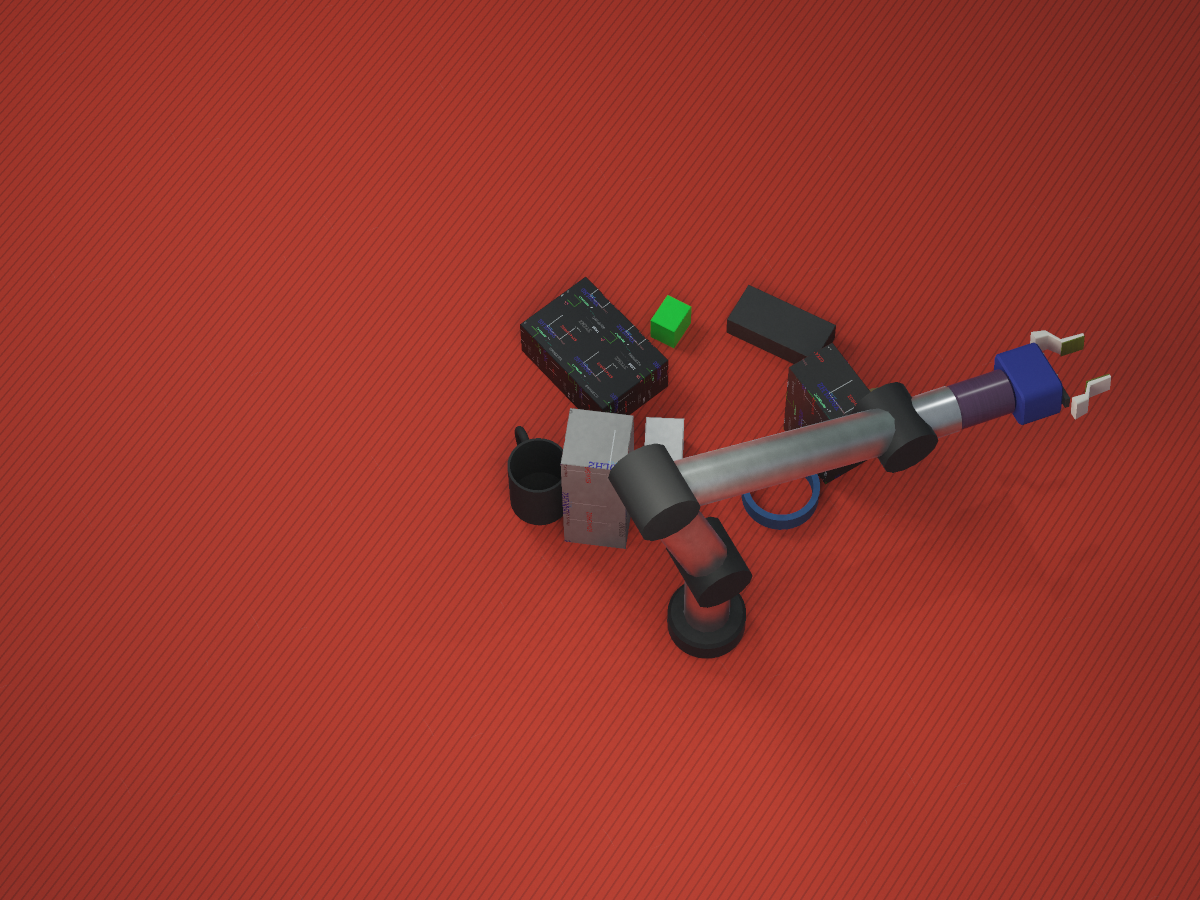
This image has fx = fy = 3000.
From the camera, how far is the mug at (535, 479)? No need to be exact.
=> Close to 3.6 metres.
Give the depth of the block at (670, 321) relative to the camera. No need to be exact.
=> Roughly 3.6 metres from the viewpoint.
In this picture, how far from the camera is the surface at (196, 167)? No need to be exact.
=> Roughly 3.8 metres.
For this image, determine the depth of the surface at (521, 489). No need to be exact.
=> Roughly 3.5 metres from the viewpoint.
From this vantage point, how far off is the box at (778, 326)? No need to be exact.
=> I'd say 3.6 metres.
What's the distance to the surface at (214, 249) from the camera position? No need to be exact.
=> Maybe 3.7 metres.
What depth would a depth sensor at the camera report for the surface at (677, 601)? No need to be exact.
=> Its depth is about 3.4 metres.
Depth to the surface at (824, 434), please. No need to be exact.
=> 3.2 metres from the camera.
